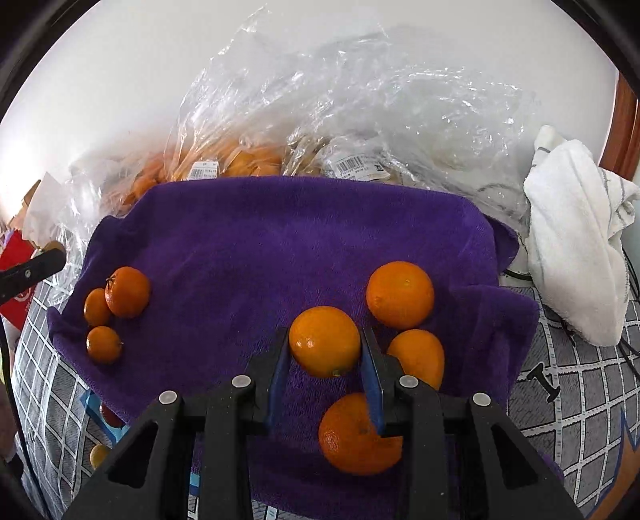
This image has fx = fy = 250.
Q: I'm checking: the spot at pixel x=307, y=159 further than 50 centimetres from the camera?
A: No
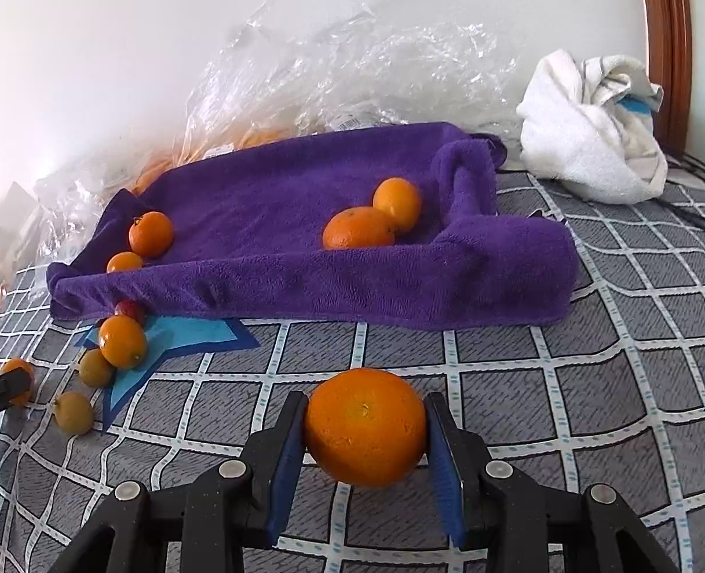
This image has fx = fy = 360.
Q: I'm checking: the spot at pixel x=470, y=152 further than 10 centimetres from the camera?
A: Yes
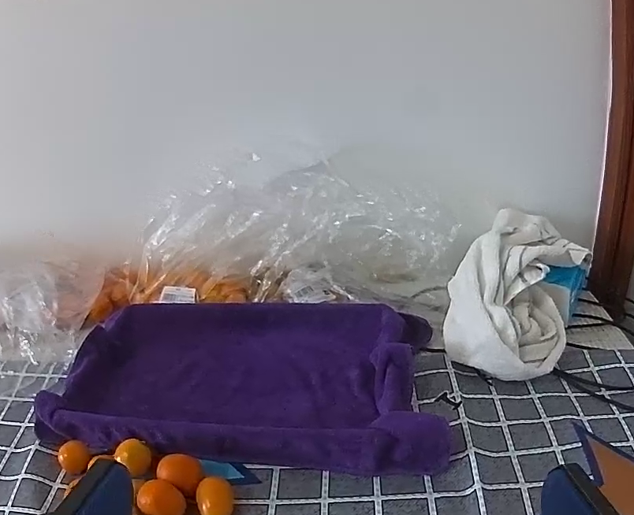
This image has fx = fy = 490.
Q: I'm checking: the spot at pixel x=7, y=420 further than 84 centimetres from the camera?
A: No
